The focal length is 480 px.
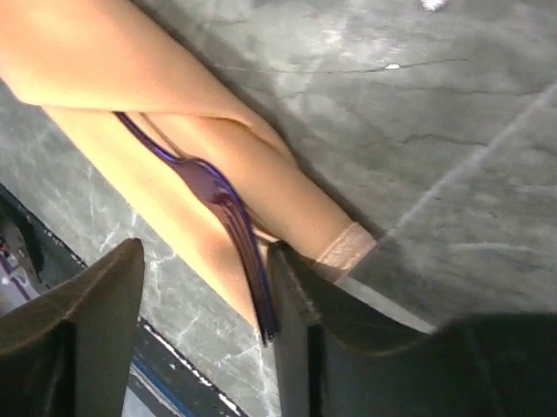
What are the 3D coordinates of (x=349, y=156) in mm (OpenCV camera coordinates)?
(18, -14, 127)

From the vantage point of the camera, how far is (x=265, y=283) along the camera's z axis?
149mm

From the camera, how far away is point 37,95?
0.17 metres

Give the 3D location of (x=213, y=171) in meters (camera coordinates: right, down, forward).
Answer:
(-0.020, -0.011, 0.142)

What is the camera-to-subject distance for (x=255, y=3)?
121mm

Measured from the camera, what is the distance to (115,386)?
10.9cm

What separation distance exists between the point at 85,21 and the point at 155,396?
273 mm

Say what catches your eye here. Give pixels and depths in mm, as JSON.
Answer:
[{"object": "purple-blue fork", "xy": [218, 191], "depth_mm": 146}]

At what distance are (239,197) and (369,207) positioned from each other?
3.7 centimetres

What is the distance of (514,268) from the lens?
11.3 centimetres

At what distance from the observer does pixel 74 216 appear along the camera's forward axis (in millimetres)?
286

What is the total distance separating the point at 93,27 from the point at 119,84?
2.0 cm

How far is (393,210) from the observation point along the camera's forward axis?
0.13 metres

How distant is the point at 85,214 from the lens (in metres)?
0.27

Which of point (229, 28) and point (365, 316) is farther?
point (229, 28)

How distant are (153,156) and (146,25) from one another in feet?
0.15

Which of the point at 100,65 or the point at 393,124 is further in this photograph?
the point at 100,65

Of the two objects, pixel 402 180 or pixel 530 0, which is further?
pixel 402 180
